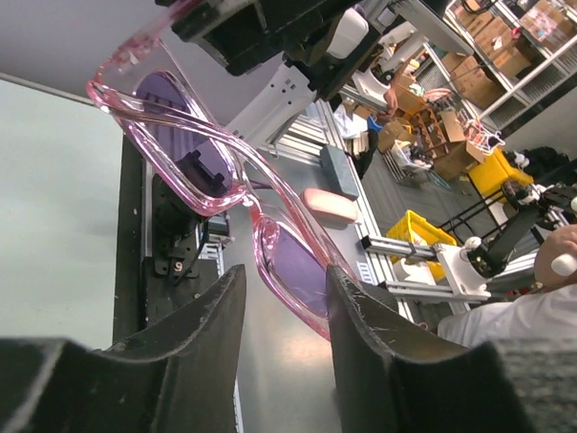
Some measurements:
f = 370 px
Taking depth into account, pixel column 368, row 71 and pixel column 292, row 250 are 140.7 cm apart.
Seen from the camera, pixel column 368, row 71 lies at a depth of 141.6 cm.
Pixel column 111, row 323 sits 48.7 cm from the camera.
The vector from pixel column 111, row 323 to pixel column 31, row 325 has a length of 8.9 cm.
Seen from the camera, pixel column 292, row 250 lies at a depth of 16.3 cm.
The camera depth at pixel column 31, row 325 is 43.4 cm.
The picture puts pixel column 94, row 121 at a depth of 66.0 cm.
